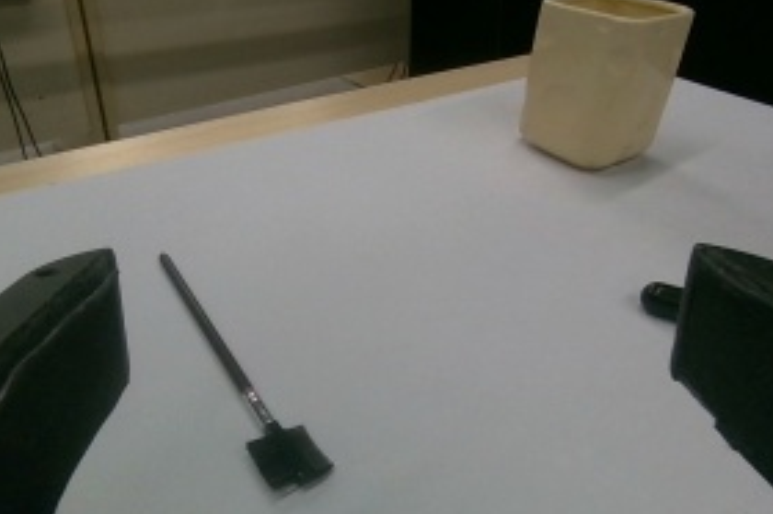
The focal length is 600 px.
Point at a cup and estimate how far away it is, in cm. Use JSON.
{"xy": [608, 31], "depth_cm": 37.9}
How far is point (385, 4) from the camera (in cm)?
181.4
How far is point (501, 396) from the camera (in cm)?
25.5
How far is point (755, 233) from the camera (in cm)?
36.9
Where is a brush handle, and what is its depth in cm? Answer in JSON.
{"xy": [224, 352], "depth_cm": 26.9}
